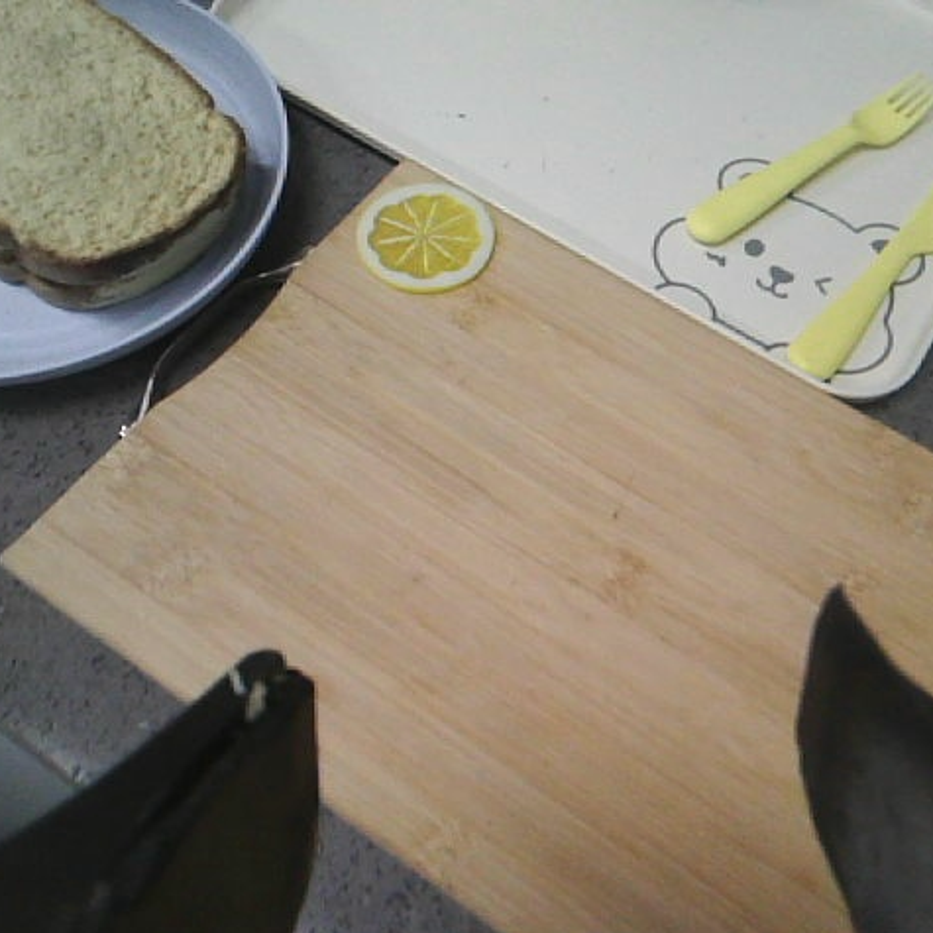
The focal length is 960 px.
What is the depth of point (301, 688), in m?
0.110
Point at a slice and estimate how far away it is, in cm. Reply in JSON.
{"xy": [427, 234], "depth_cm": 41.6}
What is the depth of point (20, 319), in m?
0.404
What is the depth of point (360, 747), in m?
0.324
